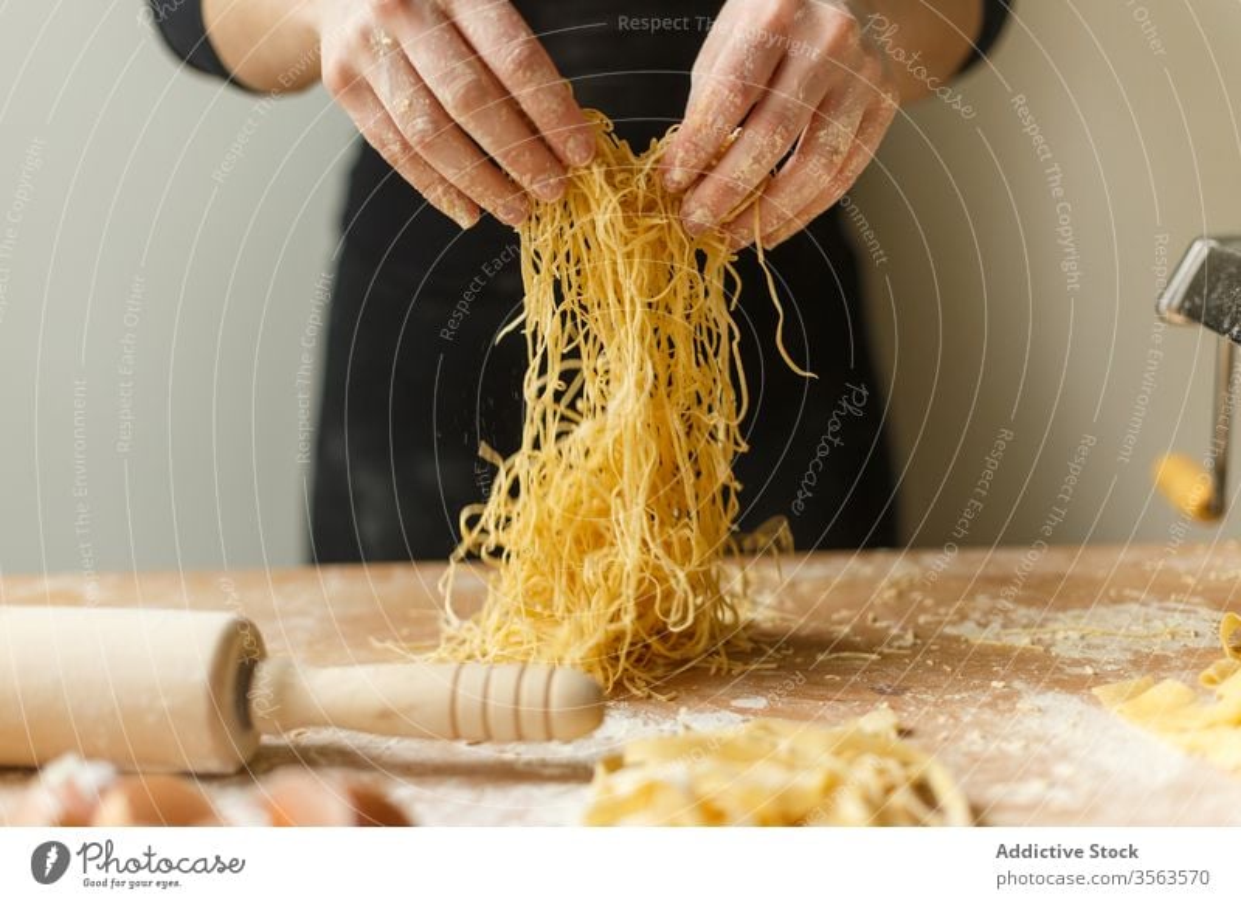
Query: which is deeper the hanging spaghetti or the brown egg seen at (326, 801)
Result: hanging spaghetti
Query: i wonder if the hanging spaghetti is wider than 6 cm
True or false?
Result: true
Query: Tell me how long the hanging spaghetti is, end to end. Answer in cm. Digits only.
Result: 23.9
